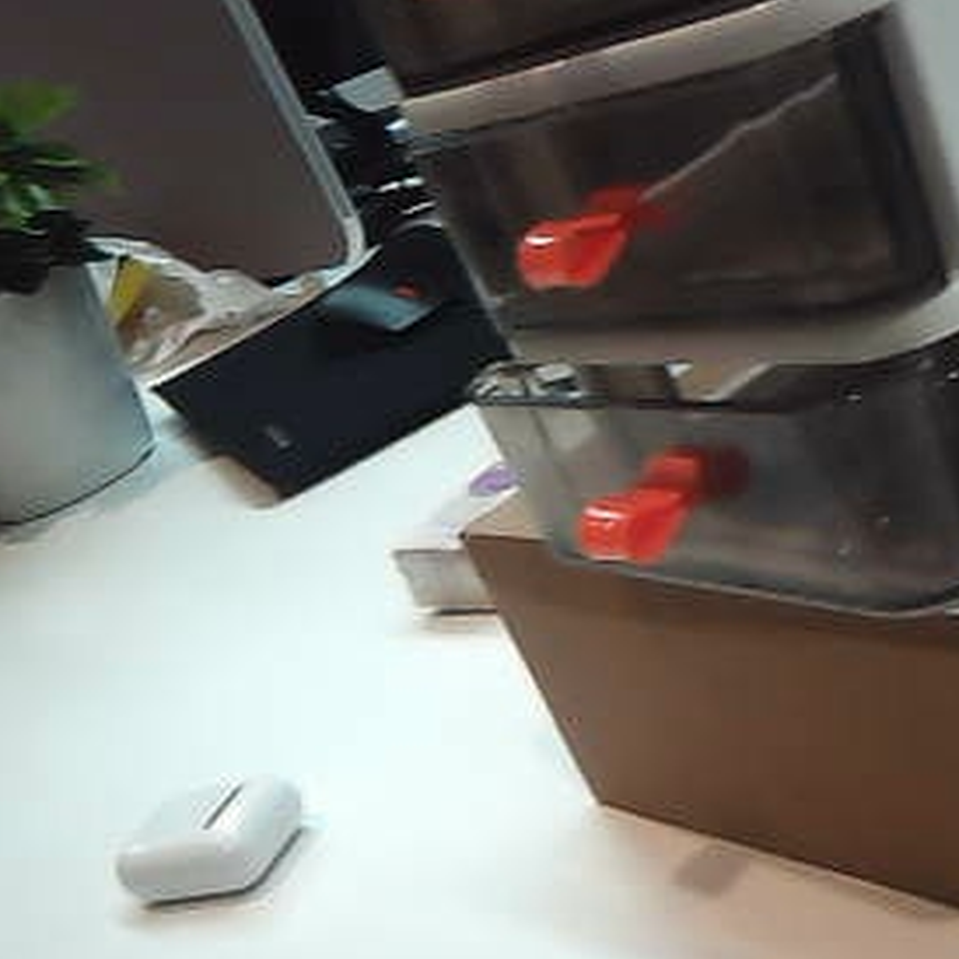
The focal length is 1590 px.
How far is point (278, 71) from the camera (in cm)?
131.1
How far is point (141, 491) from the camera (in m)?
1.001
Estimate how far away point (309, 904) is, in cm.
47.2
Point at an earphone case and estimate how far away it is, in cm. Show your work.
Pixel: (215, 841)
Edges: (116, 856), (303, 825)
Size in pixels = √((303 - 116)² + (856 - 825)²) = 190 px
Physical size ≈ 5.8 cm
Distance = focal length × physical size / size in pixels = 1590 × 5.8 / 190 = 48.5 cm
